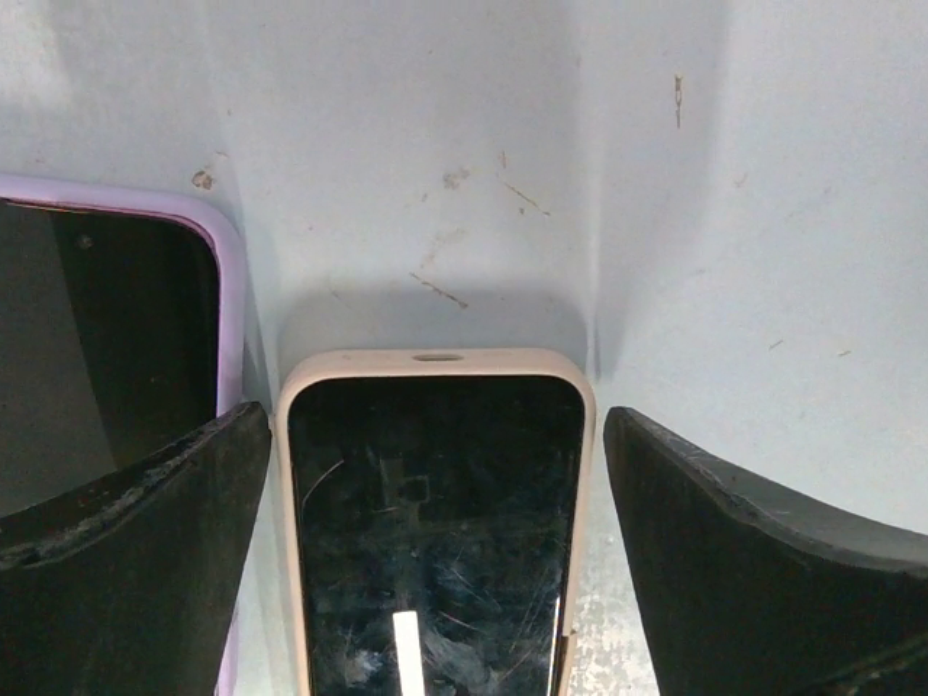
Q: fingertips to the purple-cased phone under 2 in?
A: No.
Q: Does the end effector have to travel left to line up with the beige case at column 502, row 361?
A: No.
